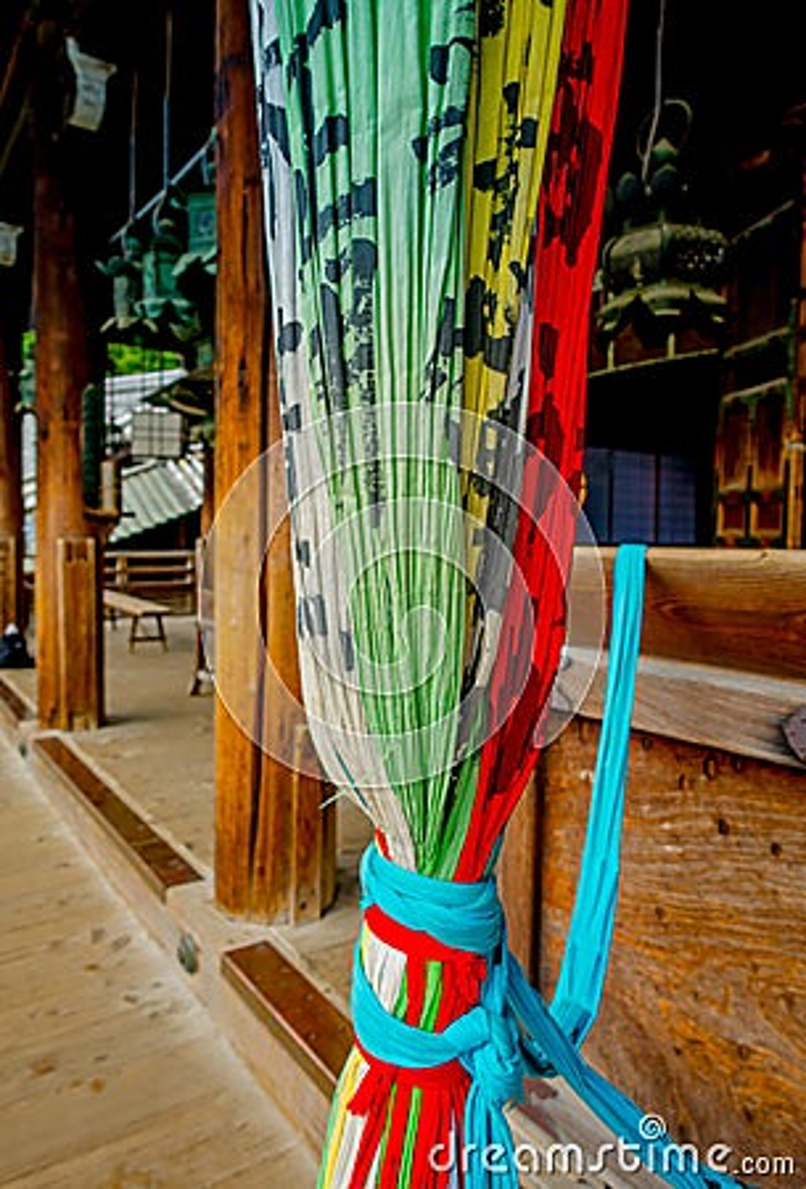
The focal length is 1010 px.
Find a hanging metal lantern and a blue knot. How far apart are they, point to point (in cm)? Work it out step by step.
Hanging metal lantern: at (661, 254), depth ≈ 181.5 cm
Blue knot: at (498, 1063), depth ≈ 86.9 cm
Offset across the image ≈ 108.0 cm
Depth offset = 181.5 − 86.9 = 94.6 cm
Distance = √(offset across the image² + depth offset²) = √(108.0² + 94.6²) = 143.6 cm
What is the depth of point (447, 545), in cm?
85.1
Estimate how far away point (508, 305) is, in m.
0.857
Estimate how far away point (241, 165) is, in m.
1.531
